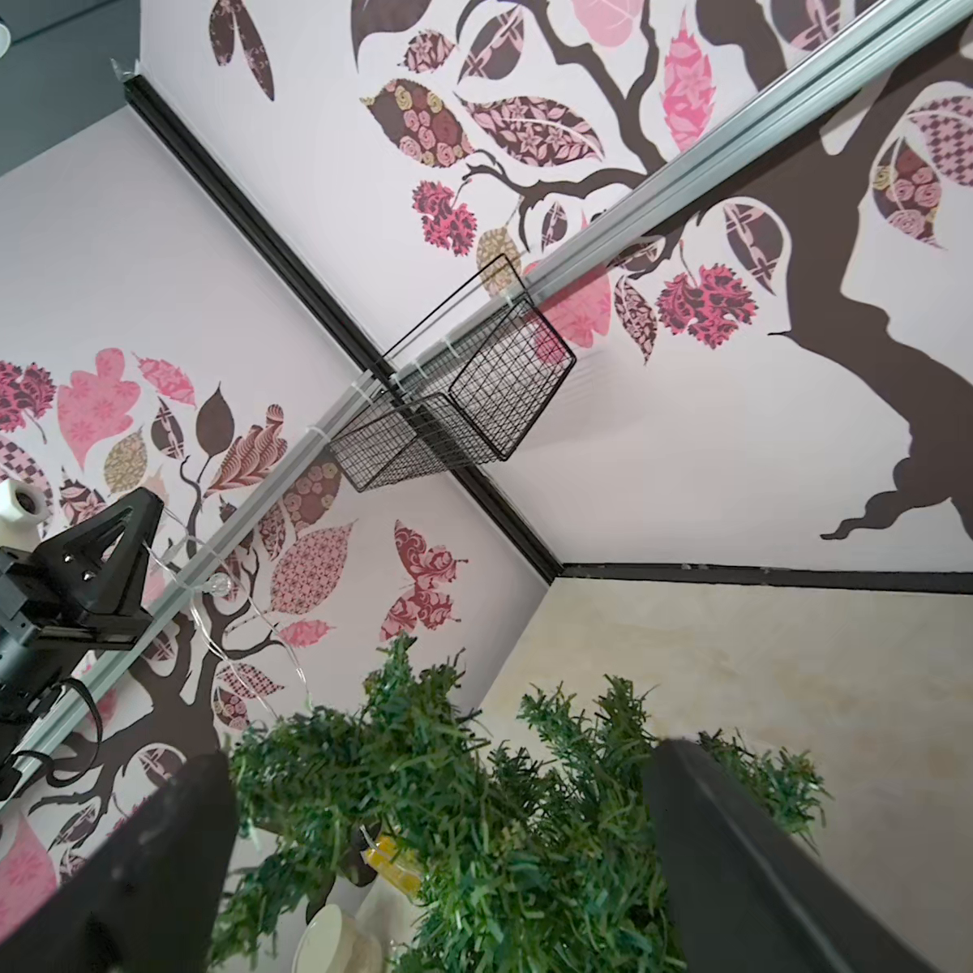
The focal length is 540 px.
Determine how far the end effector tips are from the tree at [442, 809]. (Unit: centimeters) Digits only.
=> 11.8
